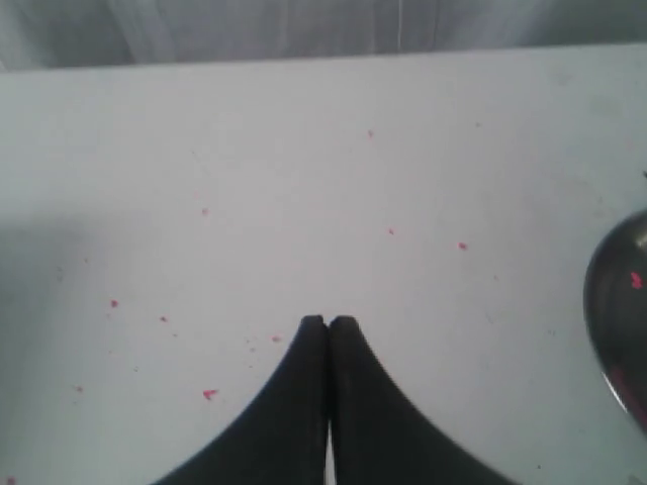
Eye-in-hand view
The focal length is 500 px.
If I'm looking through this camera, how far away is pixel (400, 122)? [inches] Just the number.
21.5
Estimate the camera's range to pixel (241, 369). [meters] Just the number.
0.379
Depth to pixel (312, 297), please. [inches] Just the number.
16.3
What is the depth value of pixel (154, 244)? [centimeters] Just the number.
45.8
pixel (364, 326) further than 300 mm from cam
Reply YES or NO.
YES
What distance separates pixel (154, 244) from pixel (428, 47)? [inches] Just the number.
18.1
